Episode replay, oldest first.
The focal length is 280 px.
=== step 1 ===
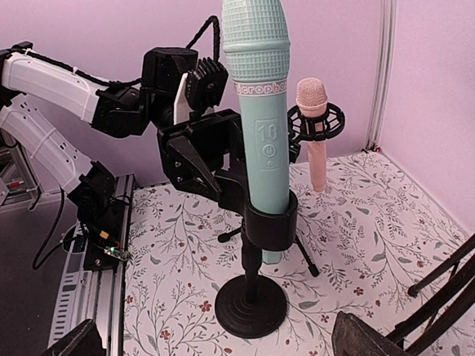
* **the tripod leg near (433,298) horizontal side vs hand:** Right
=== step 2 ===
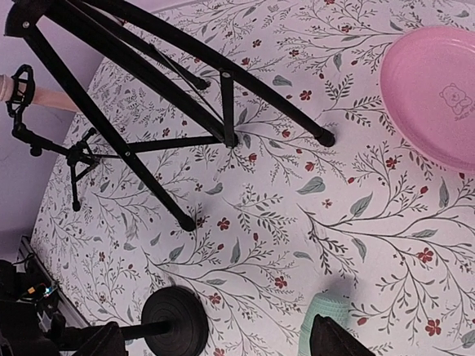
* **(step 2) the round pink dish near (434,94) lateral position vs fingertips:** Right 256 millimetres
